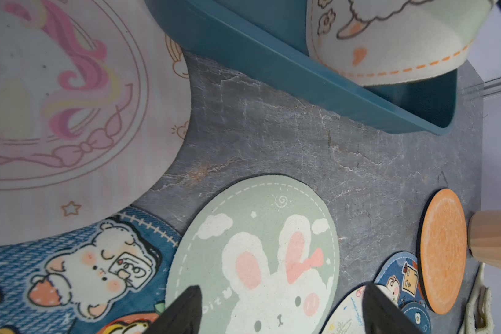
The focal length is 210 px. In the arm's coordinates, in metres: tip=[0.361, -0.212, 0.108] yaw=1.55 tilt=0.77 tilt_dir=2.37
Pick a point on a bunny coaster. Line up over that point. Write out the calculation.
Bunny coaster: pixel (259, 251)
Spot straight below the gripper: (216, 253)
Error right in the image ≈ 0.039 m
Error up in the image ≈ -0.003 m
Image right, in the arm's axes = (cos(yaw), sin(yaw)) = (cos(1.55), sin(1.55)) = (0.021, 1.000)
Image up, in the arm's axes = (-sin(yaw), cos(yaw)) = (-1.000, 0.021)
Move = error right · image right + error up · image up = 0.039 · (0.021, 1.000) + (-0.003) · (-1.000, 0.021) = (0.004, 0.039) m
Goal = tip + move = (0.361, -0.212) + (0.004, 0.039) = (0.365, -0.173) m
Length of the move = √(0.004² + 0.039²) = 0.039 m
Lined up before the move (within 0.02 m)? 0.039 ≥ 0.02, so no
